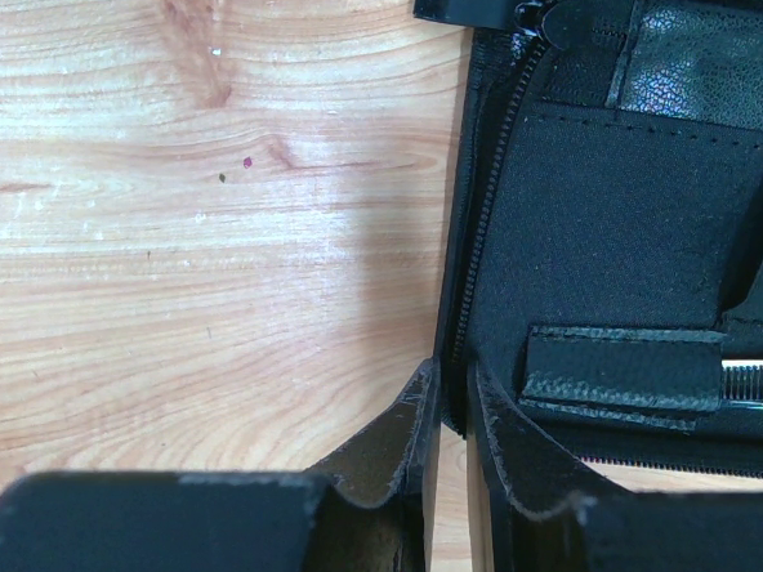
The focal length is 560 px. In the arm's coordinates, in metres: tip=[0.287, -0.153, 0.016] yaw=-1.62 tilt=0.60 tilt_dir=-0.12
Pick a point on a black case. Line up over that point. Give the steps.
Black case: pixel (723, 205)
Going straight down, the gripper lands at: (452, 366)
Offset right in the image ≈ 0.069 m
Offset up in the image ≈ 0.045 m
Image right, in the arm's axes = (cos(yaw), sin(yaw)) = (cos(-1.62), sin(-1.62)) = (-0.049, -0.999)
Image up, in the arm's axes = (-sin(yaw), cos(yaw)) = (0.999, -0.049)
Move = offset right × image right + offset up × image up = 0.069 × (-0.049, -0.999) + 0.045 × (0.999, -0.049) = (0.042, -0.071) m
New position = tip + move = (0.287, -0.153) + (0.042, -0.071) = (0.329, -0.224) m
Length of the move = √(0.042² + (-0.071)²) = 0.082 m
Lined up before the move (within 0.02 m)? 0.082 ≥ 0.02, so no
